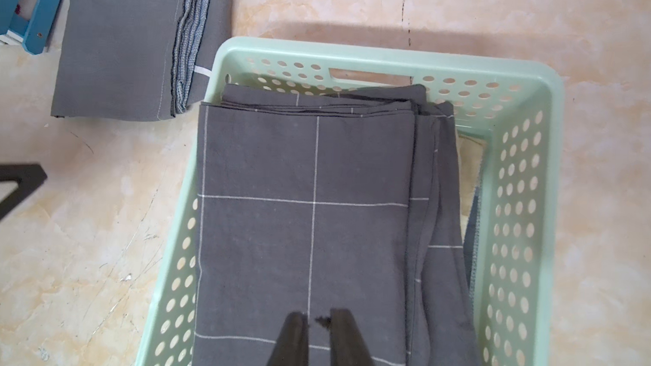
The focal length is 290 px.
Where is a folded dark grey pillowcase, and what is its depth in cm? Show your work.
Pixel: (301, 184)
Endpoints: (196, 257), (462, 257)
Span in pixels = 462 - 196 = 266 px
Physical span: about 19.6 cm
Depth = focal length * physical span / span in pixels = 290 * 19.6 / 266 = 21.4 cm
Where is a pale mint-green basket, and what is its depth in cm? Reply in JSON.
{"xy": [525, 138], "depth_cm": 21.2}
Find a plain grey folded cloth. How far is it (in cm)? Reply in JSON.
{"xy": [123, 27], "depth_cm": 34.6}
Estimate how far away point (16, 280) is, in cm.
32.5
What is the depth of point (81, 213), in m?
0.33
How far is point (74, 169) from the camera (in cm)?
34.0
